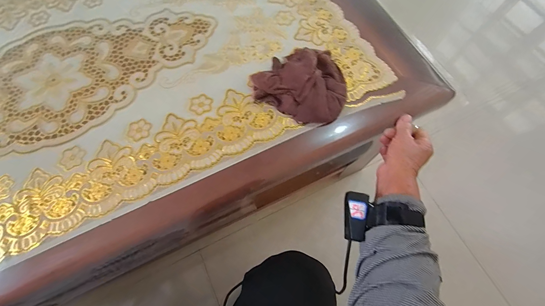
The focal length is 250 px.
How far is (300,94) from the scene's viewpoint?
43.7cm

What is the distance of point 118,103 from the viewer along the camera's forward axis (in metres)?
0.477

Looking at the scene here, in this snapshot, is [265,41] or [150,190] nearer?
[150,190]

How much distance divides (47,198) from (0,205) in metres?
0.073

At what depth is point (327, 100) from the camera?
0.440m

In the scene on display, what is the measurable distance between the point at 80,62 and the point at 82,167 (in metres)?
0.228

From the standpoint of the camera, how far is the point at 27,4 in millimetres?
560

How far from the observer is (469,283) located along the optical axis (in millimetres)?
806

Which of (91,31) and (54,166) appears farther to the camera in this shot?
(91,31)

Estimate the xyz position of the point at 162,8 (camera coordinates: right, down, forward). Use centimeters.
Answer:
(-24.3, -31.9, 56.0)

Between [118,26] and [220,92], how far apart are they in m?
0.278

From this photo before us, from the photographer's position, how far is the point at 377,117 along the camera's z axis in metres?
0.488

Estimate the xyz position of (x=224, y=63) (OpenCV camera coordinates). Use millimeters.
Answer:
(-95, -179, 506)

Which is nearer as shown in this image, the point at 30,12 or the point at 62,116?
the point at 62,116

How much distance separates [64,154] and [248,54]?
0.381m

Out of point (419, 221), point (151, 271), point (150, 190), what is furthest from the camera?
point (151, 271)

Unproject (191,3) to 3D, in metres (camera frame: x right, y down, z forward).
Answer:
(-0.181, -0.334, 0.564)

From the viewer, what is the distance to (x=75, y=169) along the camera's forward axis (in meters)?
0.432

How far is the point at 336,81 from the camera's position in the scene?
1.529 ft

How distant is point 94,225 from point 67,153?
0.469 feet

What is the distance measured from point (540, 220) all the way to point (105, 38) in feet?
5.958

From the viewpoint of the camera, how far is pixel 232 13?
55.4 cm

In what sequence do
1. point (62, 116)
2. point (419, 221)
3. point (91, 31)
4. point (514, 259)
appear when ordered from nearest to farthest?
1. point (419, 221)
2. point (62, 116)
3. point (91, 31)
4. point (514, 259)
